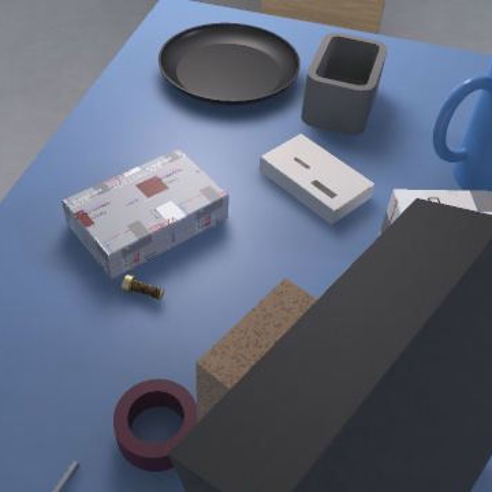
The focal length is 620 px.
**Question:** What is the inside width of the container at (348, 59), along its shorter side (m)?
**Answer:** 0.046 m

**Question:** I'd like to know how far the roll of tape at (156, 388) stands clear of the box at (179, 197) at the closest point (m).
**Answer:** 0.096 m

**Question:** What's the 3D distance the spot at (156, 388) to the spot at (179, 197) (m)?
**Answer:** 0.154 m

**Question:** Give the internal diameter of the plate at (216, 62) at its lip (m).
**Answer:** 0.133 m

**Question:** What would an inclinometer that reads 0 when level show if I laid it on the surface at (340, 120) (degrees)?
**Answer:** 90°

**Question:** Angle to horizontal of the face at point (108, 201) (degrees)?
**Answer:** 0°

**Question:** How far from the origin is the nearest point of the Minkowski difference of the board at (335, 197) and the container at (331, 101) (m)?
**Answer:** 0.033 m

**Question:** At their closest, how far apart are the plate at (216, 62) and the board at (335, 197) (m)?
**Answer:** 0.057 m

